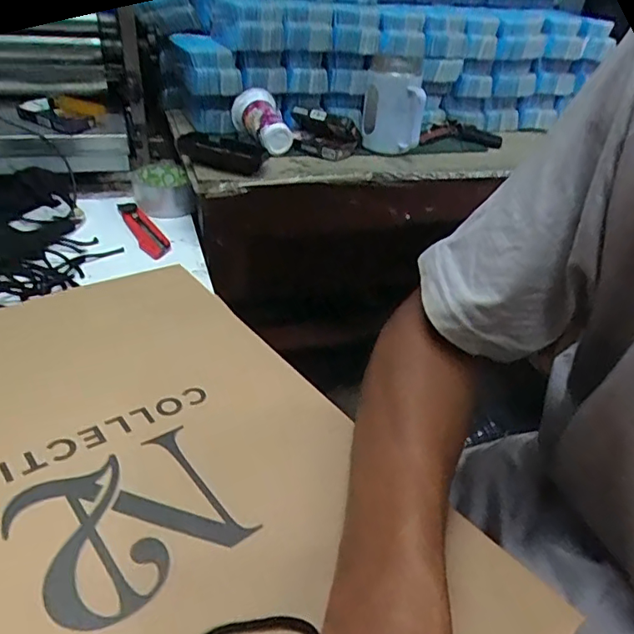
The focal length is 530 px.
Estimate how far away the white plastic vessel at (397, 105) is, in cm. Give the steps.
Edges: (401, 57), (387, 155)
Real span ≈ 14.8 cm
Span in the image = sqrt((401 - 387)^2 + (155 - 57)^2) = 99 px
Depth = focal length * real span / span in the image = 530 * 14.8 / 99 = 79.2 cm
